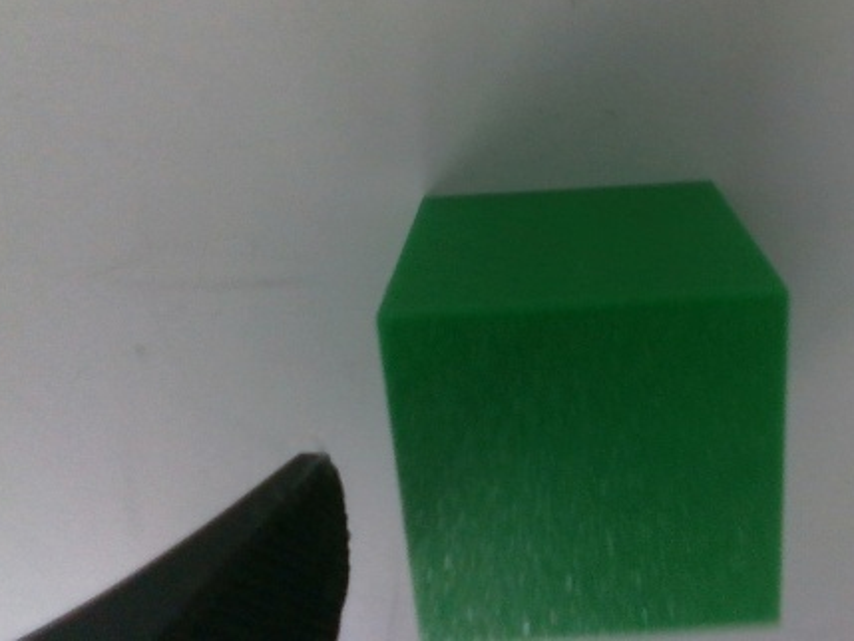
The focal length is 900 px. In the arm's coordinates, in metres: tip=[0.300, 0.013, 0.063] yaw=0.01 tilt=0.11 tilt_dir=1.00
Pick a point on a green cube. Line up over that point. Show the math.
Green cube: pixel (584, 403)
Going straight down, the gripper lands at: (615, 530)
Error right in the image ≈ -0.005 m
Error up in the image ≈ 0.021 m
Image right, in the arm's axes = (cos(yaw), sin(yaw)) = (cos(0.01), sin(0.01)) = (1.000, 0.010)
Image up, in the arm's axes = (-sin(yaw), cos(yaw)) = (-0.010, 1.000)
Move = error right × image right + error up × image up = -0.005 × (1.000, 0.010) + 0.021 × (-0.010, 1.000) = (-0.005, 0.021) m
Target = tip + move = (0.300, 0.013) + (-0.005, 0.021) = (0.295, 0.034) m
Length of the move = √((-0.005)² + 0.021²) = 0.022 m
Lined up before moving (within 0.02 m)? 0.022 ≥ 0.02, so no
